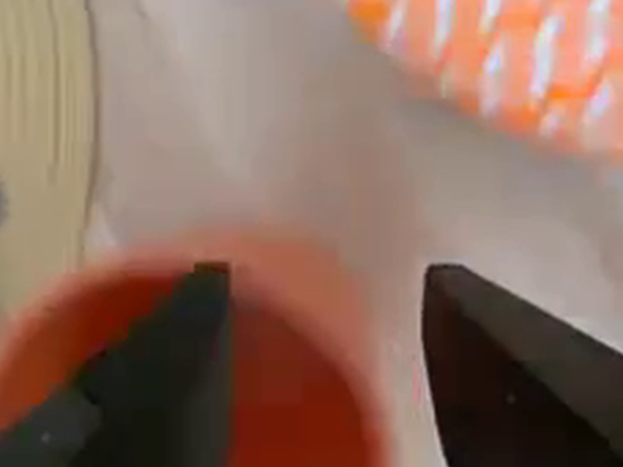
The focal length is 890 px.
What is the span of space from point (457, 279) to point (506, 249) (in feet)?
0.524

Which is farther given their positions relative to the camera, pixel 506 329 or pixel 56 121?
pixel 56 121

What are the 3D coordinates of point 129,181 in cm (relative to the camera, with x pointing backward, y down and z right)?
(-26.7, -1.6, -5.6)

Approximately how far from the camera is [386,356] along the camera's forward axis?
0.266 meters

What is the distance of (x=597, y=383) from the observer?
2.98 inches

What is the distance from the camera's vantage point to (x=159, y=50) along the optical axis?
26.0 cm

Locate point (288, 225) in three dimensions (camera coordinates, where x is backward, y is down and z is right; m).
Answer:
(-0.264, -0.003, -0.007)

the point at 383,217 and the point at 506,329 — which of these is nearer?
the point at 506,329

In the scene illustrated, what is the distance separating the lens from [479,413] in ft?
0.295

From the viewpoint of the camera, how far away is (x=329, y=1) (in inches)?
9.96

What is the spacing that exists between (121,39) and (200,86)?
2.8cm

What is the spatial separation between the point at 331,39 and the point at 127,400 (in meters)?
0.199

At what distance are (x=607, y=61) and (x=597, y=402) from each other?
0.184m

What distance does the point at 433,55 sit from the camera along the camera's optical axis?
0.780 ft

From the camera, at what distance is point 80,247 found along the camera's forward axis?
271 mm

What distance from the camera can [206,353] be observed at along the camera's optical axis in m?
0.080
